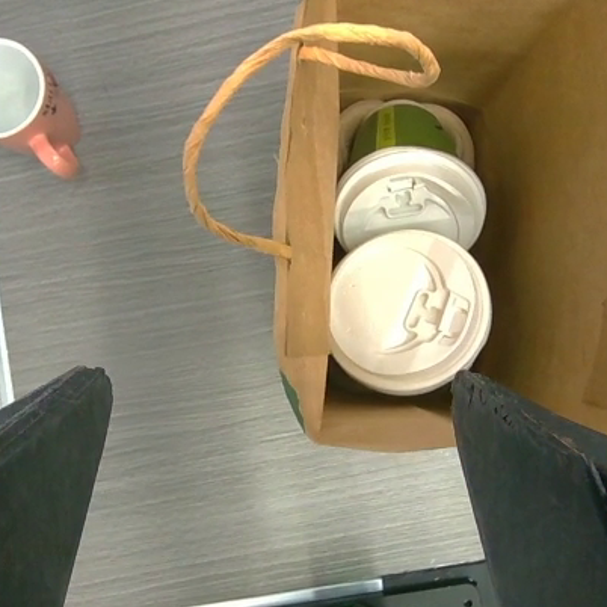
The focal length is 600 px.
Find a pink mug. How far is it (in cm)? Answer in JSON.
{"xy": [5, 97], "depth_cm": 42.5}
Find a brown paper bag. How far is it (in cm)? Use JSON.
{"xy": [571, 44], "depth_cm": 27.7}
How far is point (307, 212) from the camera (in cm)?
22.7
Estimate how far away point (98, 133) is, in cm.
48.1
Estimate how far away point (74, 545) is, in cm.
12.5
